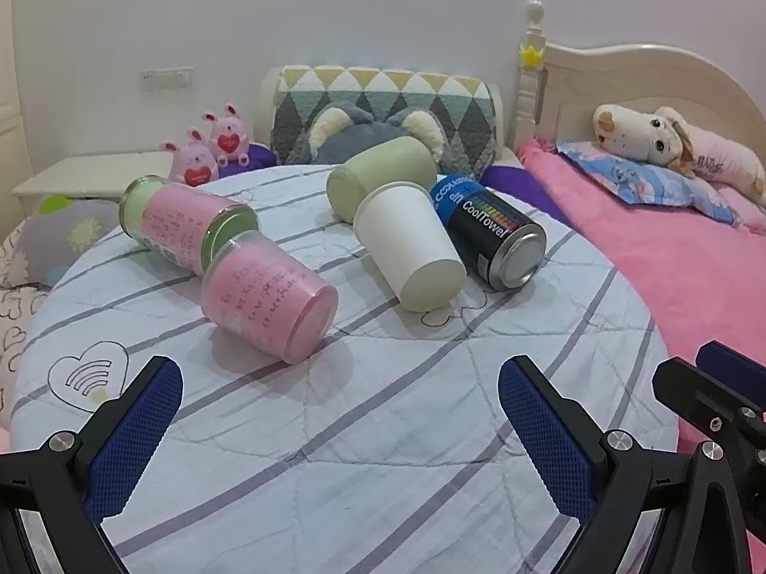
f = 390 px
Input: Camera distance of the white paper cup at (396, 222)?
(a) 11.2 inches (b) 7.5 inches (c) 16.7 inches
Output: a
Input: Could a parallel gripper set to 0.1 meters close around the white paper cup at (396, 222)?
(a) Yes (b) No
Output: a
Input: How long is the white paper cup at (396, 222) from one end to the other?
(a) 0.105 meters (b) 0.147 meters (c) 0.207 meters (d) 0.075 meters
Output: a
